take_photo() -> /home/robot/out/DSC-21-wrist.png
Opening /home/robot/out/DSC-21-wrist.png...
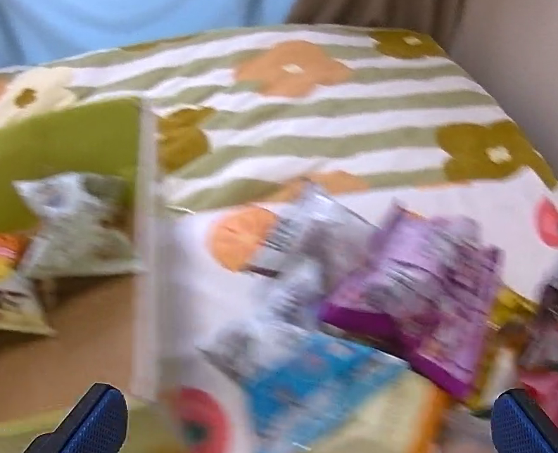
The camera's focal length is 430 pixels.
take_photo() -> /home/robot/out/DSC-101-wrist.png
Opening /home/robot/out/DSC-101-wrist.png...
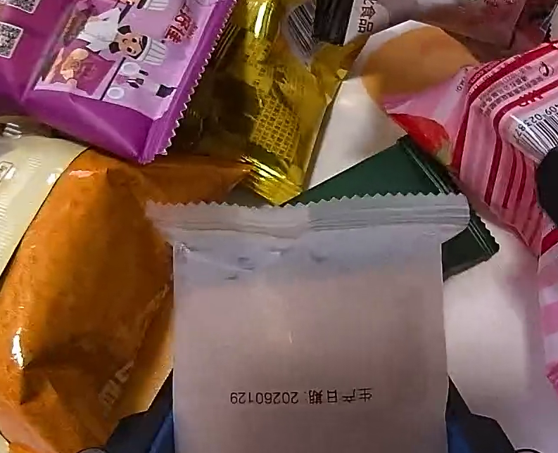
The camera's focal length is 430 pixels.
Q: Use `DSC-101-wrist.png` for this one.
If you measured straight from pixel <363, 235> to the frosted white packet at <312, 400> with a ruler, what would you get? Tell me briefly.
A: 40 mm
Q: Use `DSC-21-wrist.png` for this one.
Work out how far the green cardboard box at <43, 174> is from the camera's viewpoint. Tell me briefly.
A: I'd estimate 459 mm.
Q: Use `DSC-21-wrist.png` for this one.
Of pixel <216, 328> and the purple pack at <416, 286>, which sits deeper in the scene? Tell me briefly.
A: Pixel <216, 328> lies farther out.
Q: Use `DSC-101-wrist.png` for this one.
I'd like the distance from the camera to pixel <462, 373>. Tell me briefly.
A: Maybe 120 mm.
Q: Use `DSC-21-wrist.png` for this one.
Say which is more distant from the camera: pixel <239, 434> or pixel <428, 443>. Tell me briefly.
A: The farther one is pixel <239, 434>.
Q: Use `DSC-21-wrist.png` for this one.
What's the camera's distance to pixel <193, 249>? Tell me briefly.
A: It's roughly 480 mm from the lens.
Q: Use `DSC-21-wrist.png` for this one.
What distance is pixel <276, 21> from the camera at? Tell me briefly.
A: I'd estimate 1523 mm.
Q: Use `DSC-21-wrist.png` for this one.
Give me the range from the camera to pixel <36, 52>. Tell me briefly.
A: Roughly 1340 mm from the viewpoint.
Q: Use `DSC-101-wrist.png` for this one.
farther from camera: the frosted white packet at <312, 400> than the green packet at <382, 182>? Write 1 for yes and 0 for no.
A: 0
